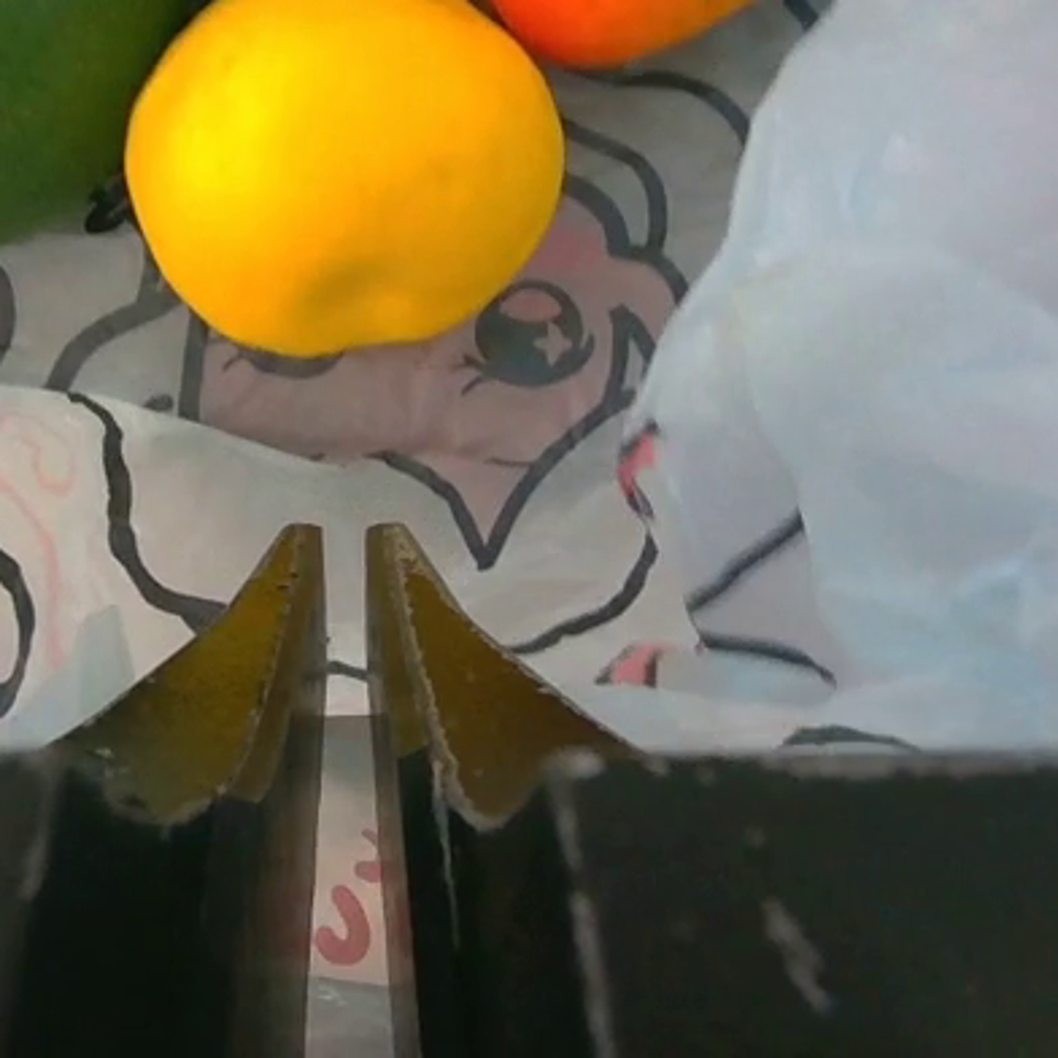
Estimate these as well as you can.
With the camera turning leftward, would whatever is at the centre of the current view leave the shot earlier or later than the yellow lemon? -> Earlier.
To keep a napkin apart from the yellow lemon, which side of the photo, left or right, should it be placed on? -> Right.
